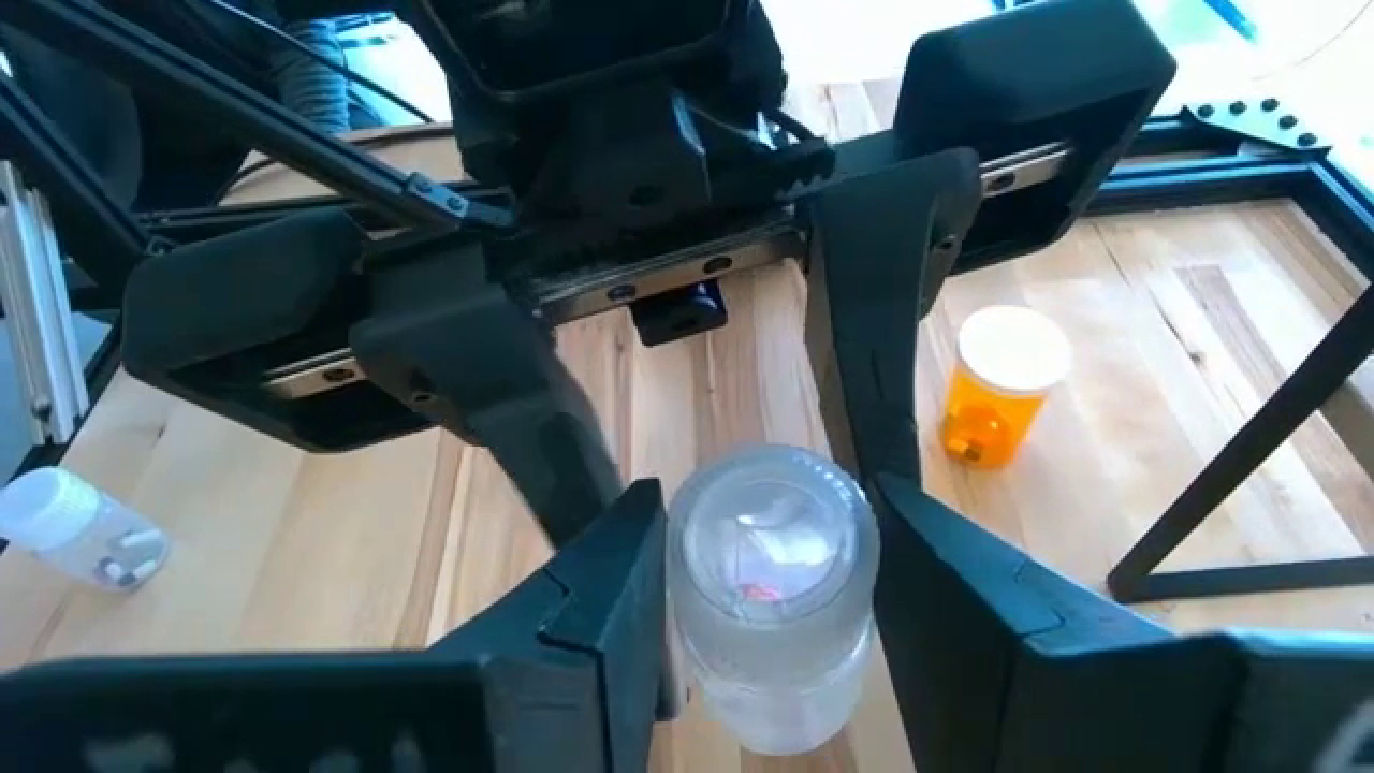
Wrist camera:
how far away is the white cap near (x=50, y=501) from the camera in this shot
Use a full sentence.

The camera sees the white cap near (x=50, y=501) at a depth of 28.5 centimeters.

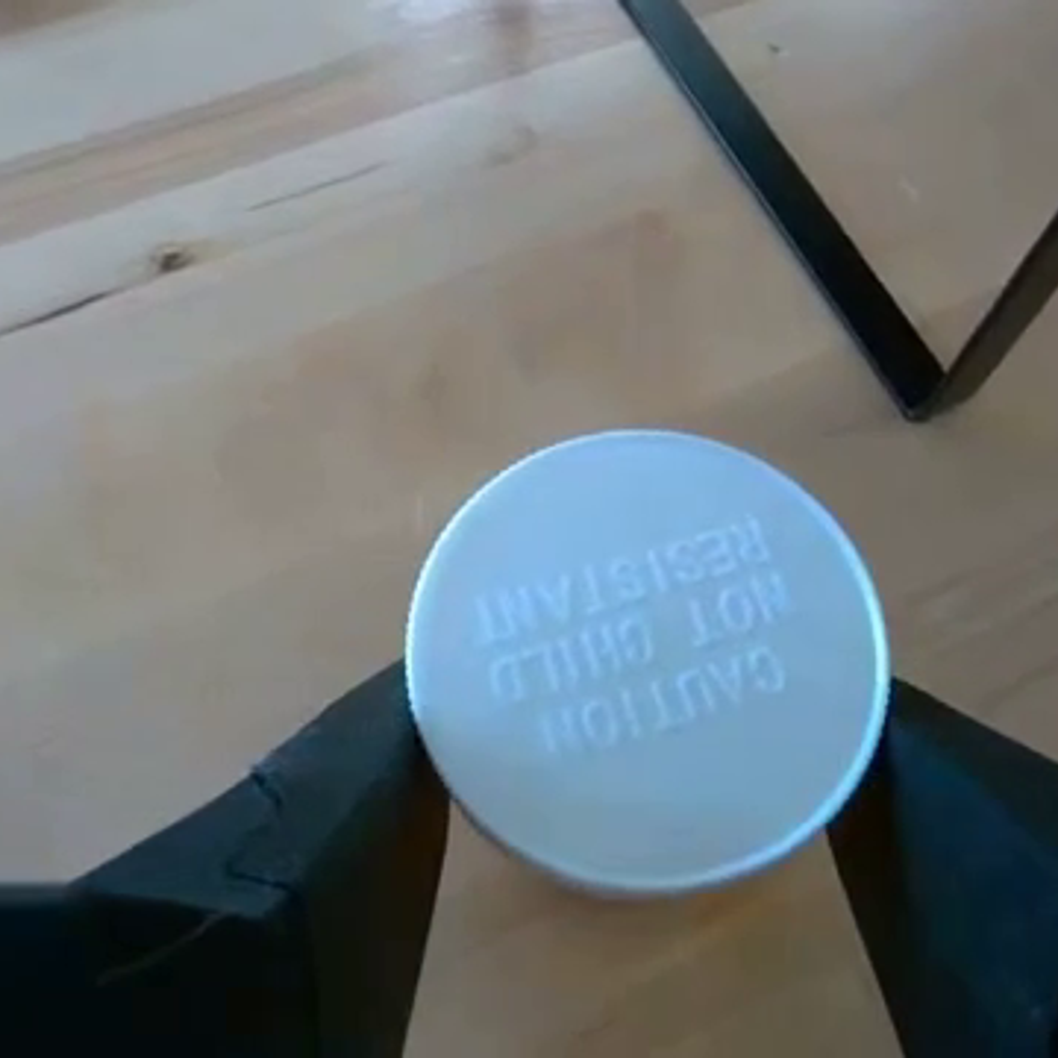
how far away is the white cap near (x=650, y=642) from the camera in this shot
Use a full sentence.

The camera sees the white cap near (x=650, y=642) at a depth of 8.7 centimeters.

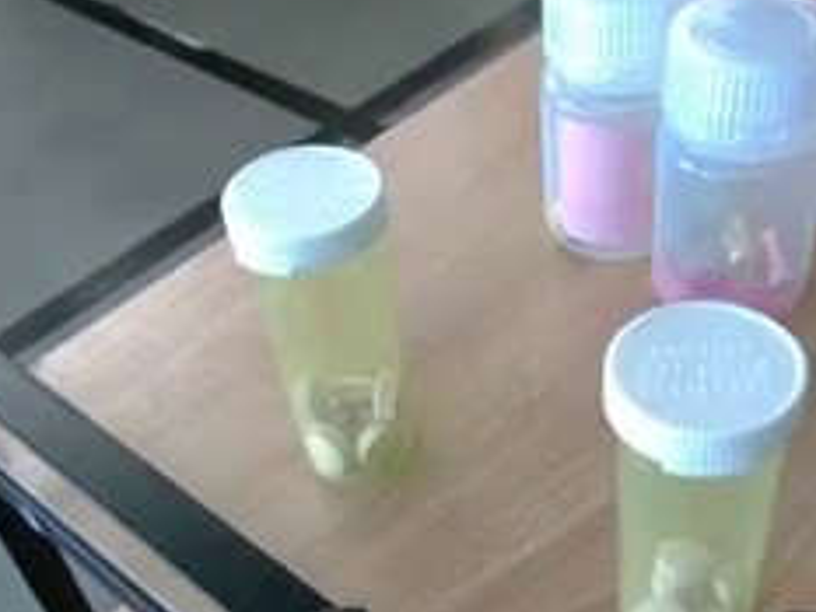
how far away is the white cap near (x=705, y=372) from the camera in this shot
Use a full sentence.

The camera sees the white cap near (x=705, y=372) at a depth of 15.0 centimeters.

